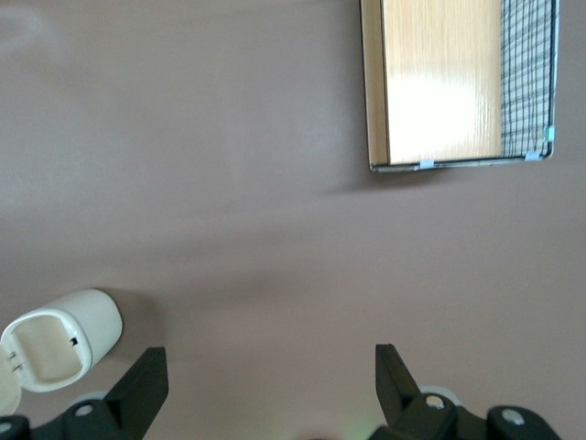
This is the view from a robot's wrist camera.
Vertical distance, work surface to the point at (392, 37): 157 millimetres
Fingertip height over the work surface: 504 millimetres
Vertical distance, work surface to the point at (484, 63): 156 millimetres
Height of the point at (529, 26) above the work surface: 209 millimetres
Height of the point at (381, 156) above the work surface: 40 millimetres
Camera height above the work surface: 651 millimetres
